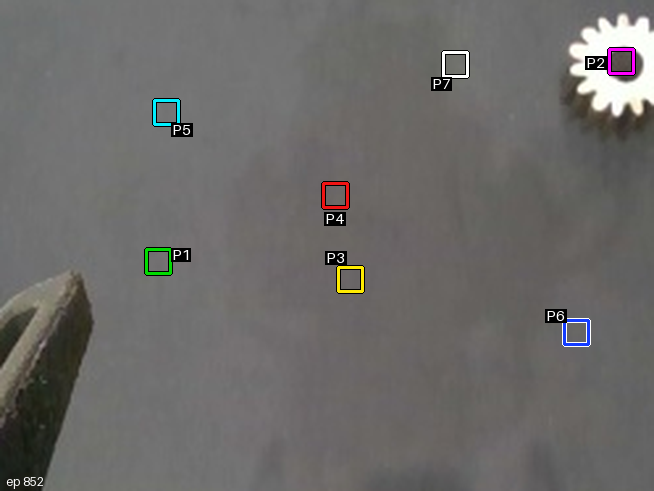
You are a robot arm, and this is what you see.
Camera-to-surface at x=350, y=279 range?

358 millimeters or so.

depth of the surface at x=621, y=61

Somewhere near 348 millimeters.

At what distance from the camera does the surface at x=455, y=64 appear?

About 374 millimeters.

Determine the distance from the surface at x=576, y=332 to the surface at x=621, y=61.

Approximately 110 millimeters.

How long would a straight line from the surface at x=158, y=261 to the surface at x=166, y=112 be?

I'd say 67 millimeters.

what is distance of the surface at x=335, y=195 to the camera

I'd say 367 millimeters.

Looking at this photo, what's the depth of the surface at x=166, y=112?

About 383 millimeters.

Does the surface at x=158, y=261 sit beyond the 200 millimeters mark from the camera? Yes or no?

yes

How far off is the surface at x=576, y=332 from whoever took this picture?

344 millimeters from the camera.

